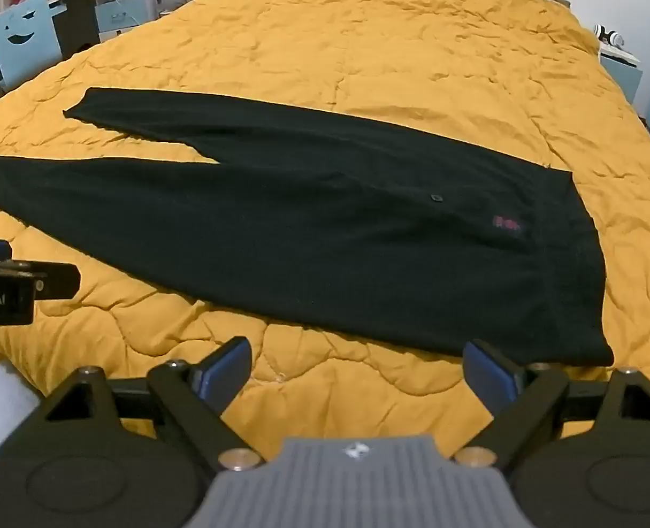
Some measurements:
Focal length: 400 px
depth from camera for pixel (445, 373)
Tell me briefly.
It's about 26.9 cm away.
Compute the norm of the vector from pixel (450, 172) to pixel (583, 28). Tell me briefly.
About 131.6 cm.
Range to pixel (553, 288)? Tell me briefly.
Somewhere near 30.9 cm.
